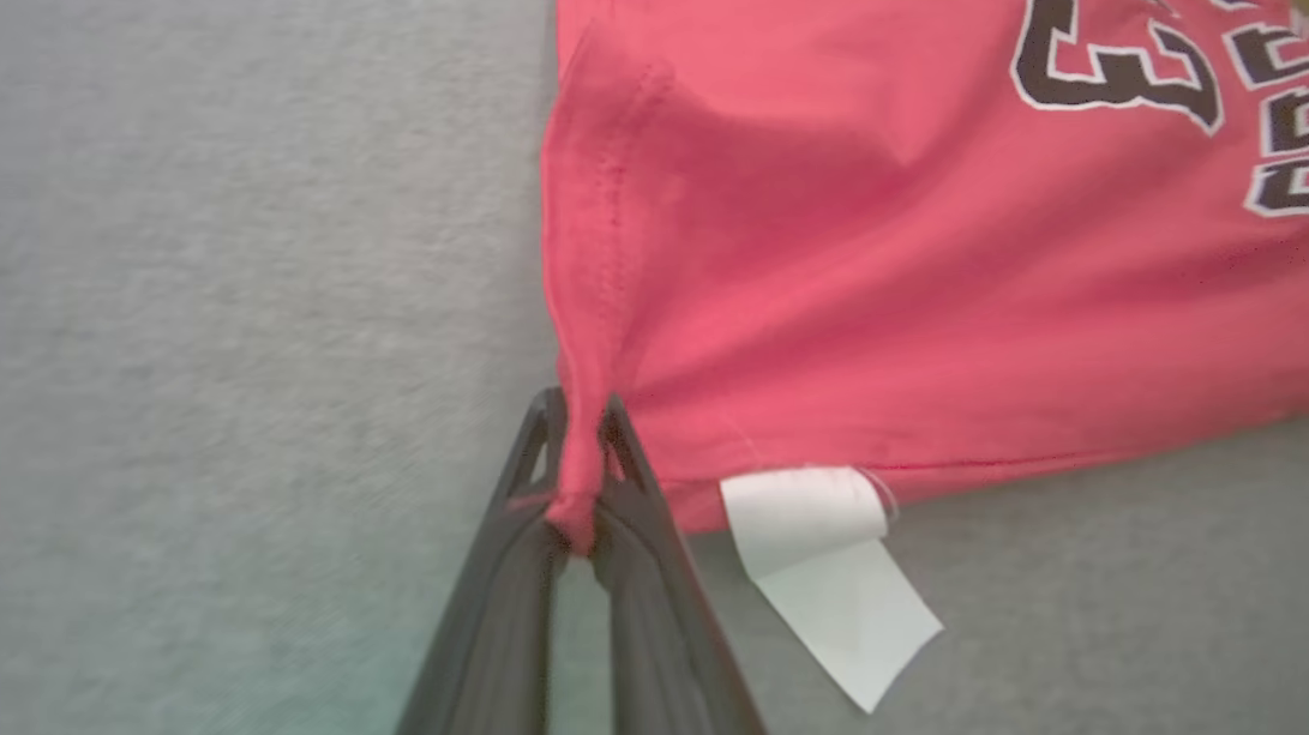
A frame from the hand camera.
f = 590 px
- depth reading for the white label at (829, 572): 13 cm
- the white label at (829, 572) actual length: 5 cm
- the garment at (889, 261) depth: 14 cm
